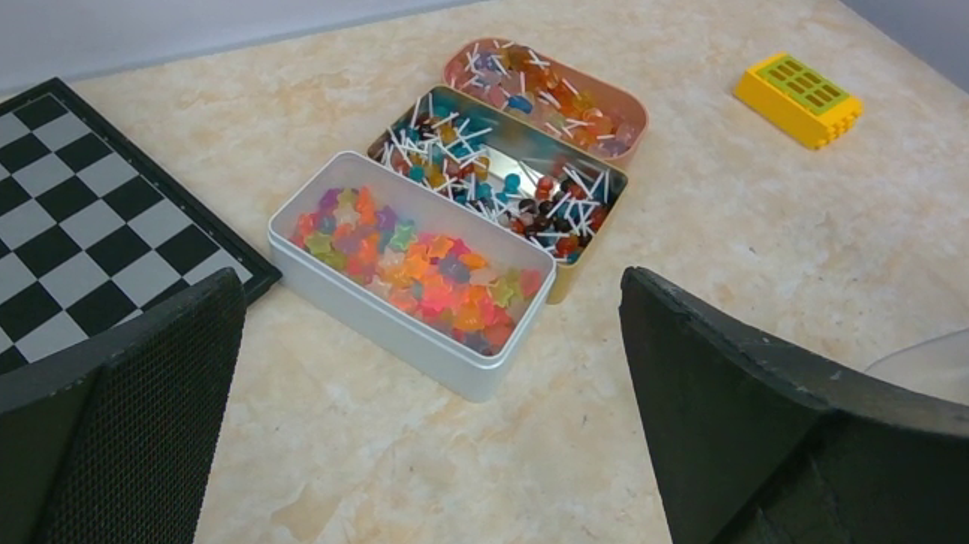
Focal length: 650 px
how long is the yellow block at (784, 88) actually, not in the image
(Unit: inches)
4.2
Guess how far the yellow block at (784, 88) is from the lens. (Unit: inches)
24.7
